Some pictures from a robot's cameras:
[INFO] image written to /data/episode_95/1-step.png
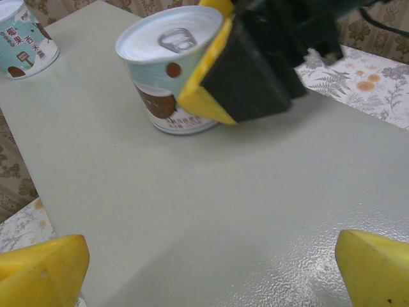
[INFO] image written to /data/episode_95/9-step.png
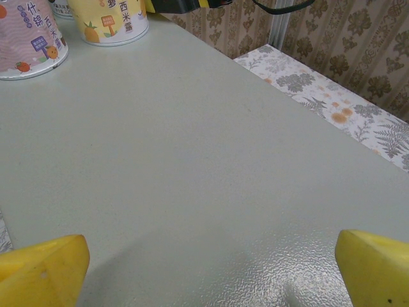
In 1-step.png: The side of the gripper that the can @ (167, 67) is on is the left.
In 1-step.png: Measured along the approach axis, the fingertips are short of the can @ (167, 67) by 89 mm.
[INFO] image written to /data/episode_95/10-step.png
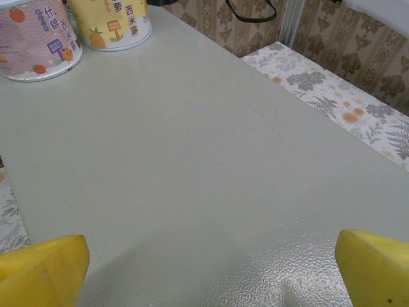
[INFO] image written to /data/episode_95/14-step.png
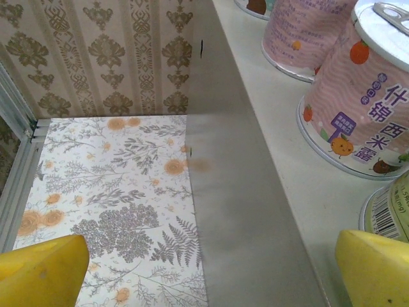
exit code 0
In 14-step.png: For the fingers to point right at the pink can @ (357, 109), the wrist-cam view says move up.
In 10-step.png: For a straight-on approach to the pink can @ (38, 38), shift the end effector 138 mm left and 69 mm up.
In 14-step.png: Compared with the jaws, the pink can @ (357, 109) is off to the right.
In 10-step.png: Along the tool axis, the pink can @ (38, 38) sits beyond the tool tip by 149 mm.
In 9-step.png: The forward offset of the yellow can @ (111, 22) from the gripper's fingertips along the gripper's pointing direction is 194 mm.
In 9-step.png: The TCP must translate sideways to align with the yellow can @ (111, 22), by 92 mm left.
